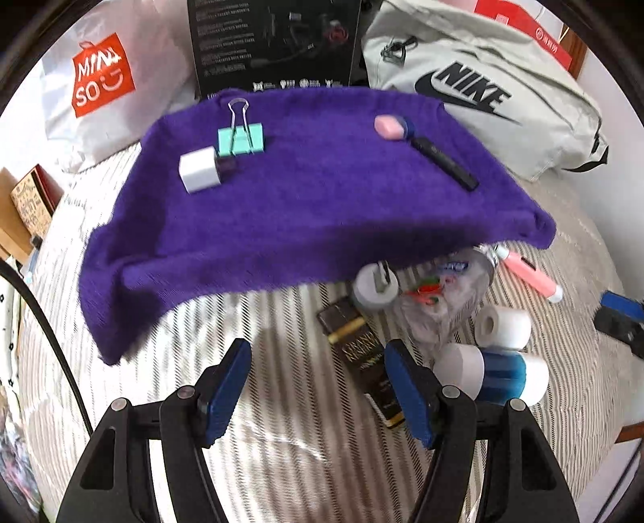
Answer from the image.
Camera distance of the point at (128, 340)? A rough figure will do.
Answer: 12 cm
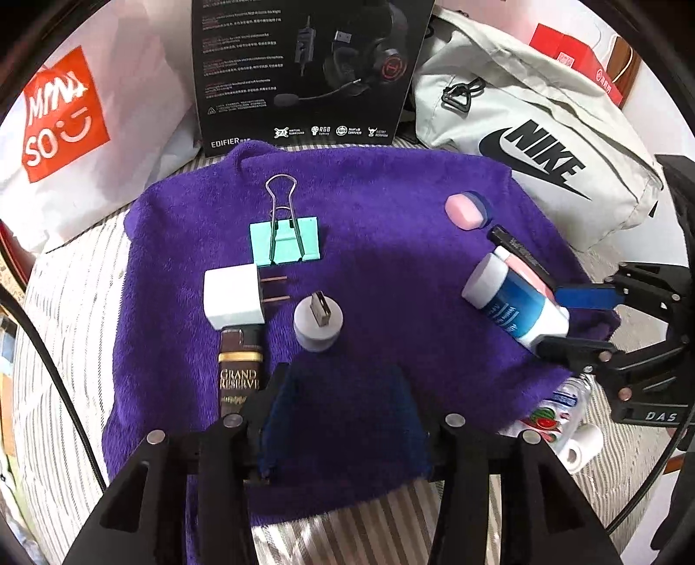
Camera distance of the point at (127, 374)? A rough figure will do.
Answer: 9 cm
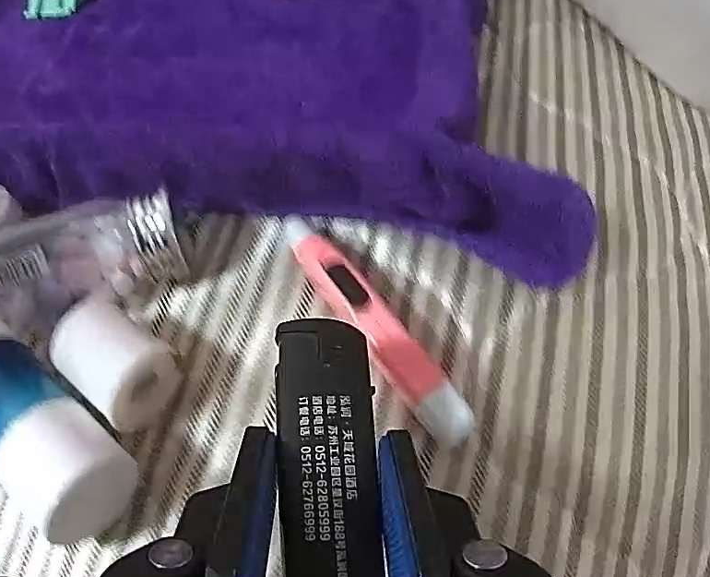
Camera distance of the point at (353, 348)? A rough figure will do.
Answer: 13 cm
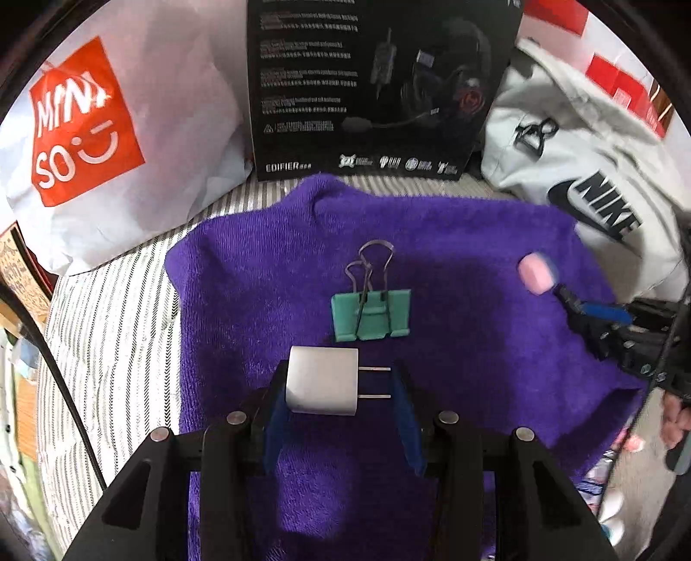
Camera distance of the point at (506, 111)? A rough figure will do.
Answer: 18 cm
